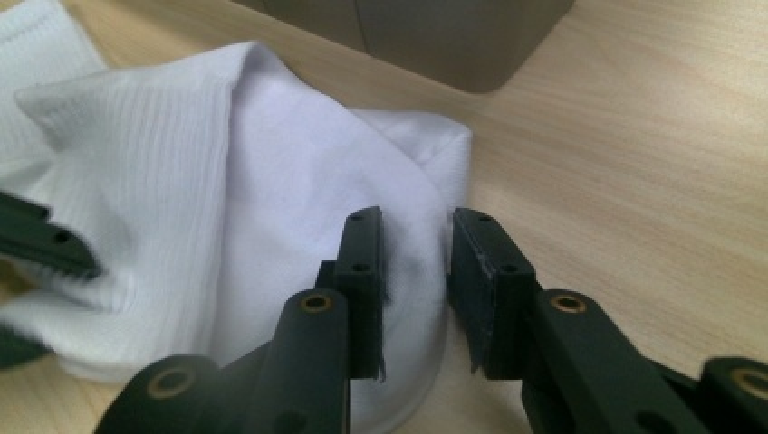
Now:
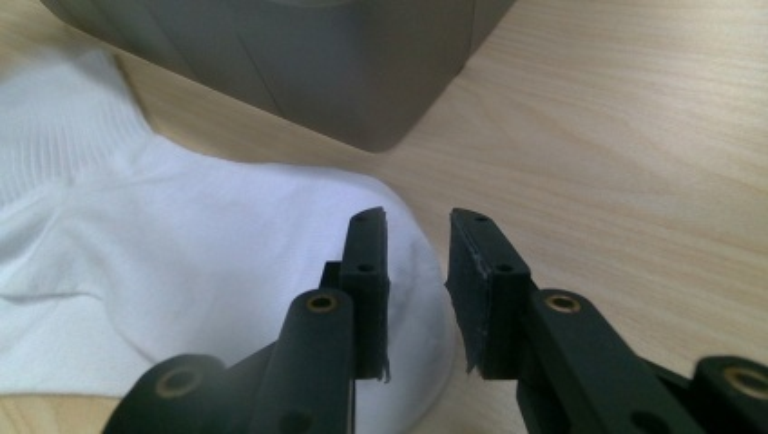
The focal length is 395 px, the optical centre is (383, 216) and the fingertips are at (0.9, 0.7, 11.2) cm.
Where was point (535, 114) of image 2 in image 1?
[664, 59]
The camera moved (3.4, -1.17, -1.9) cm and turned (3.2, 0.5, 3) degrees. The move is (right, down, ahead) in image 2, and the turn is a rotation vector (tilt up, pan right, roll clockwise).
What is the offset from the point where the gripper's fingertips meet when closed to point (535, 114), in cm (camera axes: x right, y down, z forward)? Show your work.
Match in image 1: (664, 59)
Lens distortion: small
With the camera's turn undone = (664, 59) rotated by (-3.2, -0.5, -3) degrees = (645, 71)
Disparity in x = 645 - 535 = 110 px
Pixels from centre = 645 - 383 = 262 px
Depth = (focal length * move right - pixels from centre * move ahead) / disparity = (395 * 3.4 - 262 * (-1.9)) / 110 = (1343 - (-497.8)) / 110 = 1840.8 / 110 = 16.7 cm
Right of the camera = (x - centre x) * depth / focal length = (535 - 383) * 16.7 / 395 = 6.4 cm
Down from the camera = (y - centre y) * depth / focal length = (114 - 216) * 16.7 / 395 = -4.3 cm
From the fingertips = (right, down, depth) - fingertips = (6.4, -4.3, 16.7) - (0.9, 0.7, 11.2) = (5.5, -5.0, 5.5) cm
Is that point where the fingertips would close? no
